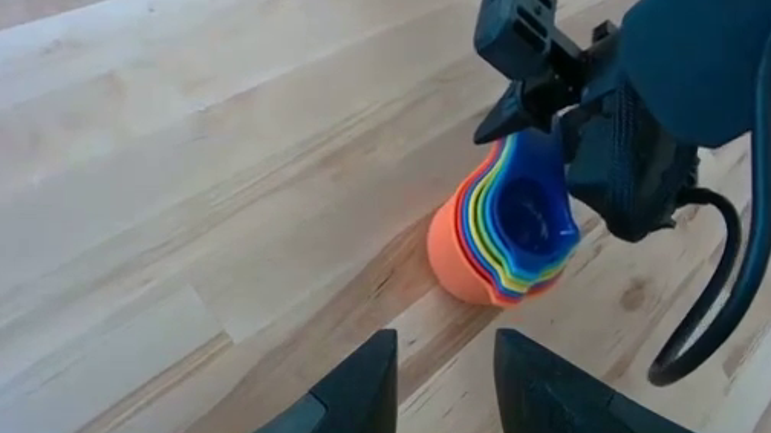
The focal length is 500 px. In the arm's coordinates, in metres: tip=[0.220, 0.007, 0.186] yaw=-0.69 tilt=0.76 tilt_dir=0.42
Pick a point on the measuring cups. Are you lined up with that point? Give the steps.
Measuring cups: at (504, 239)
Where the gripper would land if lowered vertically: (290, 401)
Error right in the picture ≈ 0.102 m
Error up in the picture ≈ 0.088 m
Picture right, in the arm's axes = (cos(yaw), sin(yaw)) = (cos(-0.69), sin(-0.69)) = (0.771, -0.637)
Picture up, in the arm's axes = (-sin(yaw), cos(yaw)) = (0.637, 0.771)
Move = error right * picture right + error up * picture up = 0.102 * (0.771, -0.637) + 0.088 * (0.637, 0.771) = (0.135, 0.003) m
Goal = tip + move = (0.220, 0.007) + (0.135, 0.003) = (0.355, 0.010) m
Distance to move = sqrt(0.135^2 + 0.003^2) = 0.135 m
Lined up (within 0.02 m)? 0.135 >= 0.02, so no
